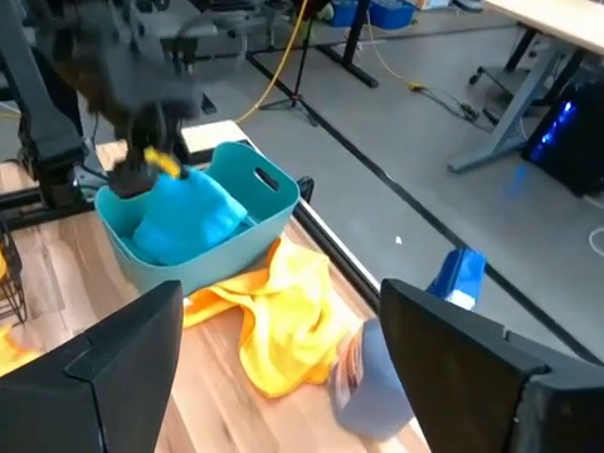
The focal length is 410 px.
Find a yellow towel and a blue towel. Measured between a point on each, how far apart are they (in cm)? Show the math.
Yellow towel: at (295, 327), depth: about 56.8 cm
Blue towel: at (194, 218), depth: about 57.4 cm
Gap in the image plane: about 20.6 cm
Depth gap = 57.4 - 56.8 = 0.6 cm
Straight-line distance = sqrt(gap in the image plane^2 + depth gap^2) = sqrt(20.6^2 + 0.6^2) = 20.6 cm
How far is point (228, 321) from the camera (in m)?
0.589
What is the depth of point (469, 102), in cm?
318.7
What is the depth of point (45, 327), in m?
0.551
